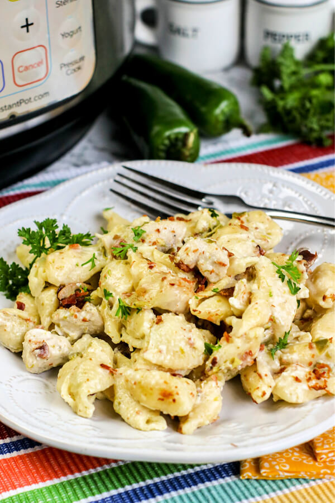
Query: Work out how long the jalapeno pepper at (191,94) is.
Result: roughly 3.6 inches
Query: Q: distance between the fork tine at (172,187) and the jalapeno pepper at (191,94)?
Result: roughly 5.3 inches
Query: Before I go further, how long is the fork tine at (172,187)?
Result: roughly 2.0 inches
Query: please estimate depth for the parsley sprig at (51,237)
Result: roughly 19.2 inches
Query: Quick one: depth of the fork tine at (172,187)?
Result: roughly 21.2 inches
Query: i need the depth for the chopped parsley garnish at (290,272)
Result: roughly 17.7 inches
